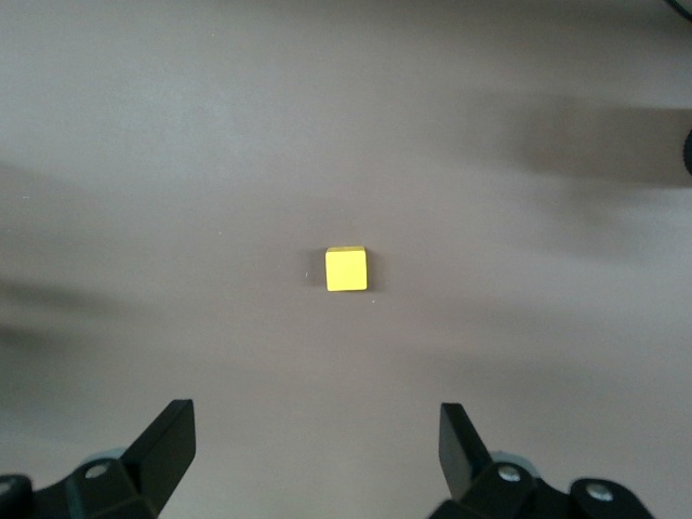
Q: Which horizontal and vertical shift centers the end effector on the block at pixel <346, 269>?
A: Right 0.011 m; up 0.007 m
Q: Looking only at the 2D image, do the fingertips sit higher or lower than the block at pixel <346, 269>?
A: Lower
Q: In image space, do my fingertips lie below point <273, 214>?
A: Yes
